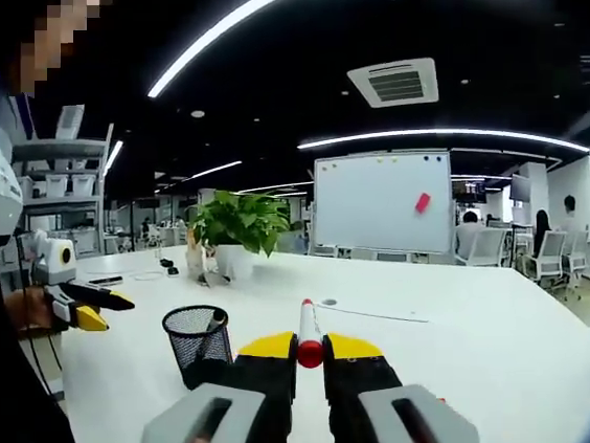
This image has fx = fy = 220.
<question>How much depth separates the spot at pixel (453, 150) from the spot at pixel (188, 177)?</question>
<answer>152 cm</answer>
<question>How much depth separates the spot at pixel (328, 286) from the spot at pixel (162, 82)?</question>
<answer>129 cm</answer>
<question>How much depth separates the spot at pixel (346, 186) from the spot at pixel (479, 155)?</question>
<answer>225 cm</answer>
<question>What's the range from the camera to the spot at pixel (198, 72)?</question>
<answer>222 cm</answer>
<question>How much is the distance from the spot at pixel (346, 186) to the spot at pixel (479, 155)?</question>
<answer>481 cm</answer>
